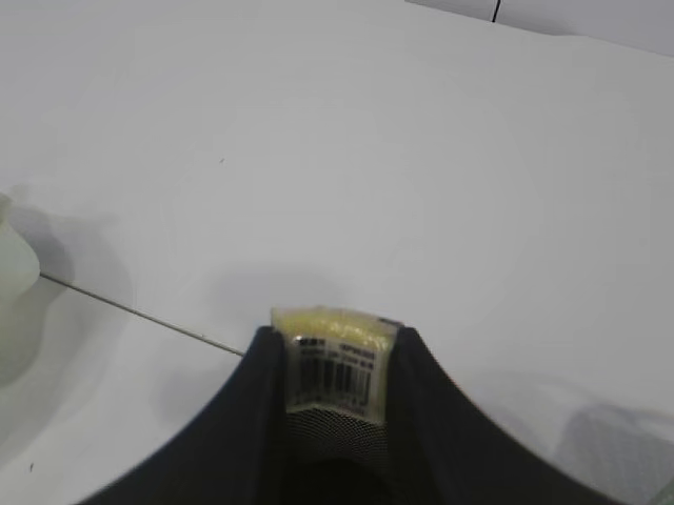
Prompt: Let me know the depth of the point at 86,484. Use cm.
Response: 28.7 centimetres

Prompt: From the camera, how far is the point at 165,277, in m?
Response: 0.389 metres

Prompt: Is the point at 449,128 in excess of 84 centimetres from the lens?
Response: no

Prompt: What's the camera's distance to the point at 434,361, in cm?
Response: 9.7 centimetres

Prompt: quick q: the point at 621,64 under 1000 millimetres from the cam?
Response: yes

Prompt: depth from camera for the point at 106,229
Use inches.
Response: 16.4 inches

